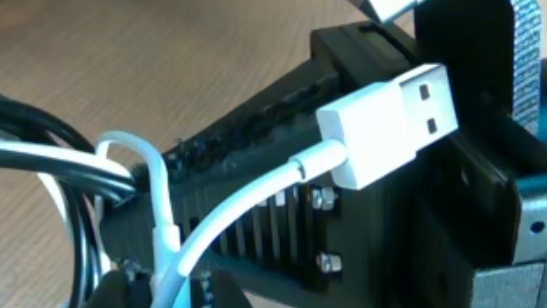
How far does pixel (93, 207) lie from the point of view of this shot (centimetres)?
16.3 centimetres
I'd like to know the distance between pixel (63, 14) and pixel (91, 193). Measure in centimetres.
20.7 centimetres
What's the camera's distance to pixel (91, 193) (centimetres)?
15.4 centimetres
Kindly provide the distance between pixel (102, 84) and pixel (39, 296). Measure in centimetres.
13.0 centimetres
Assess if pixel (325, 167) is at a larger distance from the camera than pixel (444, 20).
nope
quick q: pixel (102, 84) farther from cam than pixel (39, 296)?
yep
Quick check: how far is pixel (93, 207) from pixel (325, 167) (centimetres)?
7.3 centimetres
